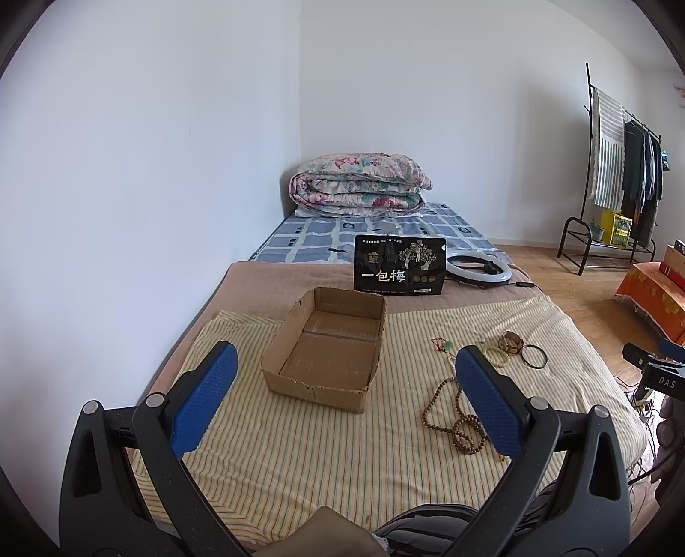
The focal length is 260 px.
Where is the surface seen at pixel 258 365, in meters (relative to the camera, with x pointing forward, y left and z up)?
(0.444, 0.155, -0.174)

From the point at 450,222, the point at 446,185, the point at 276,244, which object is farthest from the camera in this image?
the point at 446,185

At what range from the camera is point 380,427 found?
338mm

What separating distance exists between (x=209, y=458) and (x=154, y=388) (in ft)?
0.626

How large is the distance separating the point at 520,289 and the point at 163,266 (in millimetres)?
936

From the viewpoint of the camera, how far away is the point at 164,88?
35.0 centimetres

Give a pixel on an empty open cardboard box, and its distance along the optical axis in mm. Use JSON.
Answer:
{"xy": [326, 347], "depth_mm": 492}

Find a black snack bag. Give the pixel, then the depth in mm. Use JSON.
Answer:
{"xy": [398, 266], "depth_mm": 651}

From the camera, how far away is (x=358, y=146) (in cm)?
165.6

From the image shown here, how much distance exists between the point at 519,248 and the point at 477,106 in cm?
118.6

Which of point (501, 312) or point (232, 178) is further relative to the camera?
point (232, 178)

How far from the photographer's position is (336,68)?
1.397 m

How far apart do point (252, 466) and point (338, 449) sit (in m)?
0.124

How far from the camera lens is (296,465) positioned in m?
0.283

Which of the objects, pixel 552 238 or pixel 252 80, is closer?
pixel 252 80

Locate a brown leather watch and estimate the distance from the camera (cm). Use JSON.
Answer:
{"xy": [512, 342], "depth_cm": 47.2}

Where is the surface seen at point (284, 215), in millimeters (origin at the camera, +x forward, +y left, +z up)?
(1420, 326, 306)

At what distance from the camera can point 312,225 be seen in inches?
49.44

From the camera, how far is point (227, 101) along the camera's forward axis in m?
0.635

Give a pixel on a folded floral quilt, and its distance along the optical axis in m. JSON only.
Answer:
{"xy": [360, 180], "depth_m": 1.295}

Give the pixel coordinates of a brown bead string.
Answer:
(458, 426)

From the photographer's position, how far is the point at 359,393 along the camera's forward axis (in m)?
0.332

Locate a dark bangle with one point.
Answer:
[534,356]
